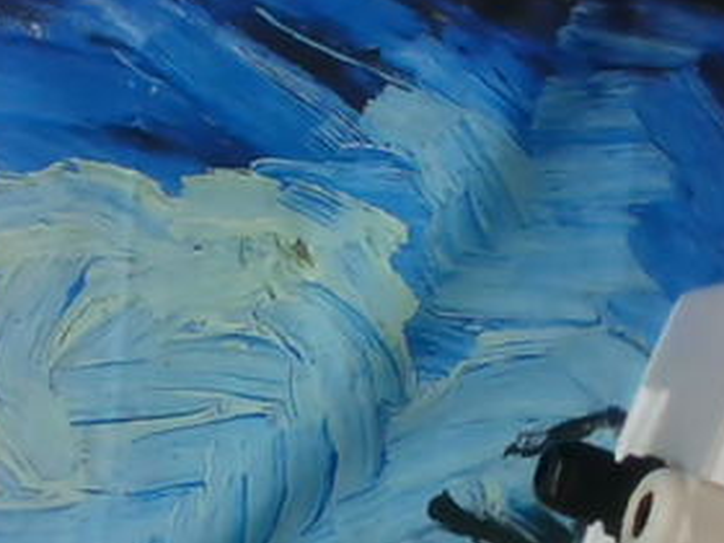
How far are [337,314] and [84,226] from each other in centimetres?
9.8

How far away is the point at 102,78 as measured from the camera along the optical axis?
426 millimetres

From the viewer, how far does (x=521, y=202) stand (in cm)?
43.3

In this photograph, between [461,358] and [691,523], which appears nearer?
[691,523]

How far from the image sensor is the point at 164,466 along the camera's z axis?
0.419 meters

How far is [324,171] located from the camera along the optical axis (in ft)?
1.409

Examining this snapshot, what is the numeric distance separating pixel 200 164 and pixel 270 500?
0.125 metres

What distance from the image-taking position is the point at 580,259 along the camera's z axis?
1.421 feet

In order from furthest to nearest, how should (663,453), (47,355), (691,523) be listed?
(47,355) → (663,453) → (691,523)

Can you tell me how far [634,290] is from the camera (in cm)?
43.4

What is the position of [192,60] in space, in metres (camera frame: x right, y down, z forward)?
(-0.062, -0.077, 0.428)

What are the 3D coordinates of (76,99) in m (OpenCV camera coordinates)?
(-0.104, -0.063, 0.425)

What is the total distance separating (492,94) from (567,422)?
12.3 centimetres

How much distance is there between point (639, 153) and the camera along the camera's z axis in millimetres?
436

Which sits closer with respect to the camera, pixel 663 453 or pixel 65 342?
pixel 663 453

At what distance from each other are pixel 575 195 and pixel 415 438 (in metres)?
0.107

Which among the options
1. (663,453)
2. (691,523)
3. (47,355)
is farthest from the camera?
(47,355)

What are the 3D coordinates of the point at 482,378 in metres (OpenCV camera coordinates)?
(0.044, 0.039, 0.429)

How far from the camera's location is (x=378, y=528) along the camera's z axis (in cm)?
42.4

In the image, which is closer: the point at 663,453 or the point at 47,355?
the point at 663,453

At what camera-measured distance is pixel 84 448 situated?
41.8cm
